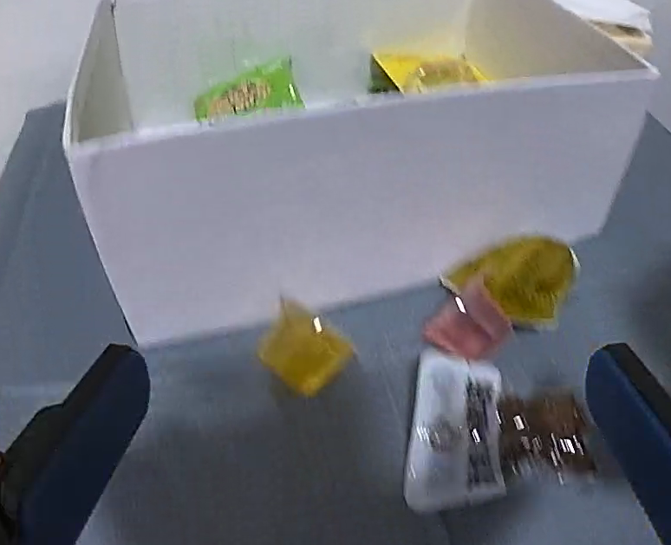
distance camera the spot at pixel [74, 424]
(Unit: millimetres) ~84 millimetres
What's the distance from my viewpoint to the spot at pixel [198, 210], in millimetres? ~205 millimetres
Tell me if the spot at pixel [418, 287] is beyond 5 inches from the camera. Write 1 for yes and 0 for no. 1
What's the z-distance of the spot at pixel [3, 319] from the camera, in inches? ~10.2 inches
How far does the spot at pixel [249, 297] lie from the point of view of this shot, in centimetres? ~25.2 centimetres
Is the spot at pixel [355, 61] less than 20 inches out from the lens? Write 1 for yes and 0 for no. 1
